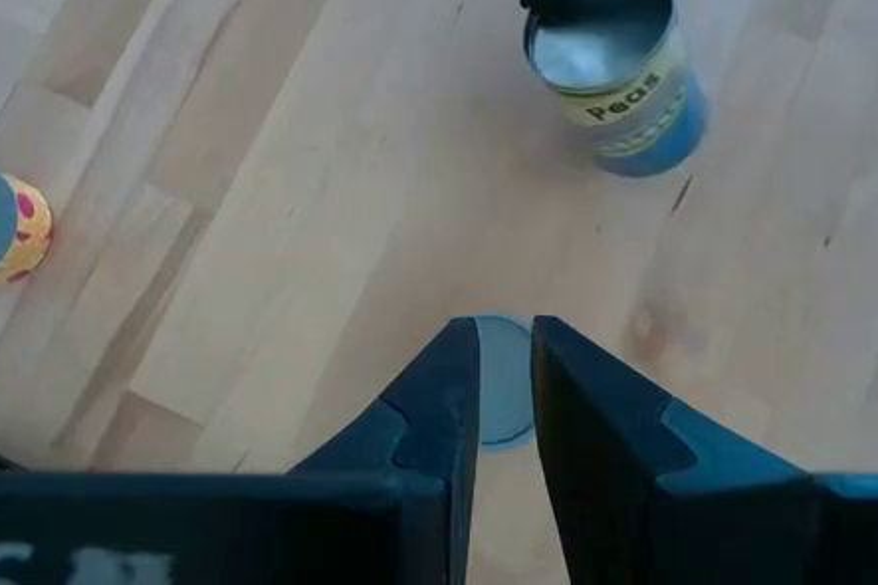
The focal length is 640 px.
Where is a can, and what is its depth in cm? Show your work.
Pixel: (607, 56)
Endpoints: (566, 109), (679, 32)
Size in the image = sqrt((679 - 566)^2 + (109 - 32)^2) = 137 px
Real size ≈ 5.9 cm
Distance from the camera = focal length * real size / size in the image = 640 * 5.9 / 137 = 27.6 cm
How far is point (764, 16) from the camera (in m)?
0.39
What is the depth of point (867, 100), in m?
0.39
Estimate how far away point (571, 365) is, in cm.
8.4
